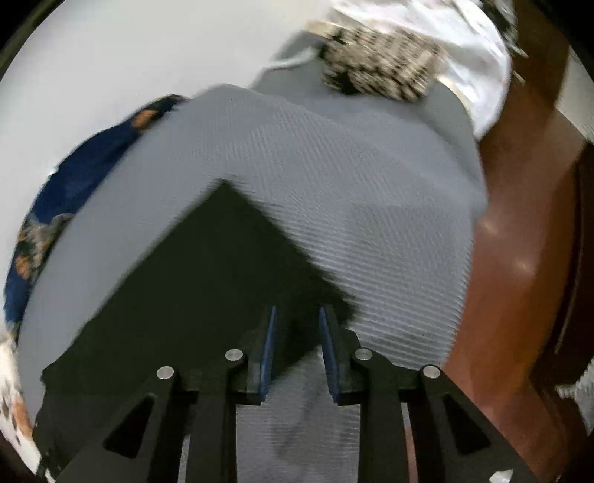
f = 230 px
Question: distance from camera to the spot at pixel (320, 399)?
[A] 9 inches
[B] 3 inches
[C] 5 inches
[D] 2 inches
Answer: [C]

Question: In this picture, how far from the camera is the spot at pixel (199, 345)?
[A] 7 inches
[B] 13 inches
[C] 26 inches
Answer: [A]

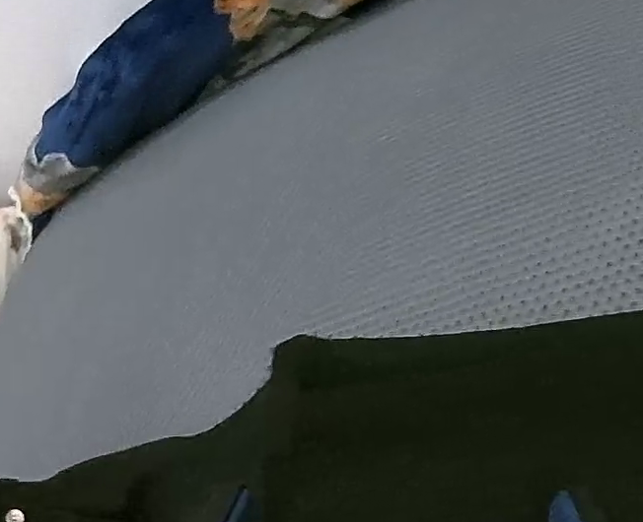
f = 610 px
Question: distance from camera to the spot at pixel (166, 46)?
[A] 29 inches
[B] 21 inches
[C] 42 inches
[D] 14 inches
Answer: [B]

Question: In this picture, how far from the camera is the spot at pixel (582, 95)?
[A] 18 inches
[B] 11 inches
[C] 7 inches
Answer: [B]

